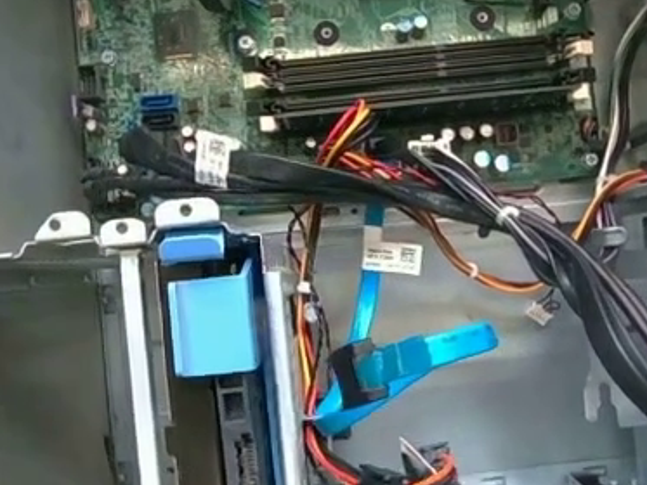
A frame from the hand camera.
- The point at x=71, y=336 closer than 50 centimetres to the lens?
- yes
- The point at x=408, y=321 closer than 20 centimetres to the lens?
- no
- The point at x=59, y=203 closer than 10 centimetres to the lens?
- no
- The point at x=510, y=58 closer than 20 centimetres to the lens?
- no
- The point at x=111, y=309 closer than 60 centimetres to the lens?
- yes
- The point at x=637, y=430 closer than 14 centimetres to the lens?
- no
